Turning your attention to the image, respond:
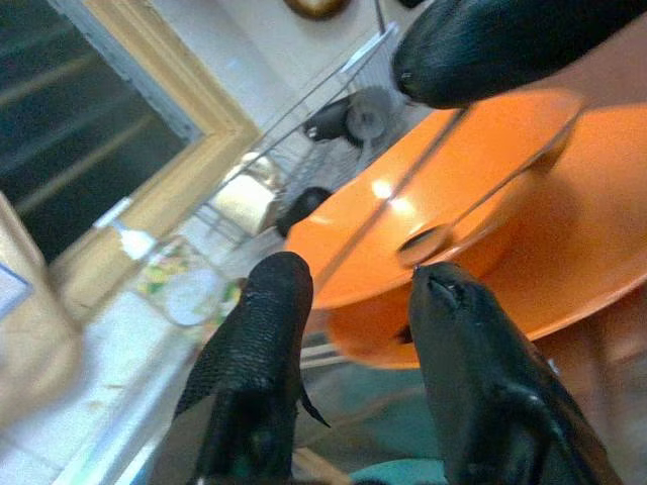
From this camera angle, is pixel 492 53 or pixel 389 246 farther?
pixel 389 246

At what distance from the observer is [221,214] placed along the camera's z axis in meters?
0.567

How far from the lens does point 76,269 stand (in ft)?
1.683

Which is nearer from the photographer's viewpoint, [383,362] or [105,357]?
[383,362]

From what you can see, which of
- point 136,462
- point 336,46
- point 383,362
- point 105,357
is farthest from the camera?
point 336,46

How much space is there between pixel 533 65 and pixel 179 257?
1.292 ft

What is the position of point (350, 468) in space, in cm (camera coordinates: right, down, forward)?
(2.1, 20.3, 37.4)

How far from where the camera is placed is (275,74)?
84.2cm

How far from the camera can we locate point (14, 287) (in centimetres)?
39.4

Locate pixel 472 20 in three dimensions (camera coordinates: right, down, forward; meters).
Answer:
(0.031, -0.048, 0.087)

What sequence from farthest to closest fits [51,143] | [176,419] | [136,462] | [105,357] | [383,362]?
[51,143] → [105,357] → [136,462] → [383,362] → [176,419]

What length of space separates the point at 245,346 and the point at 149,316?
0.506 metres

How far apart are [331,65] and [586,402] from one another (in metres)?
0.782

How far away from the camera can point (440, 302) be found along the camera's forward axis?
0.082 metres

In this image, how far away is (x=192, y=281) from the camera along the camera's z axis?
1.403 feet

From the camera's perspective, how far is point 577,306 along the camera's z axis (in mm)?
171

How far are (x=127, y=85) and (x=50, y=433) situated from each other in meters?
0.544

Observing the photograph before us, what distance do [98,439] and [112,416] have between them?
24 millimetres

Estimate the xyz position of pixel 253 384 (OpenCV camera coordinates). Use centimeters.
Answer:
(-1.1, 2.0, 6.0)

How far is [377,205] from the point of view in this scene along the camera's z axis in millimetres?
335

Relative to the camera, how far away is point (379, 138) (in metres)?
0.552

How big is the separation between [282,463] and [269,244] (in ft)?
1.474

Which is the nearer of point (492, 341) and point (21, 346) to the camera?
point (492, 341)
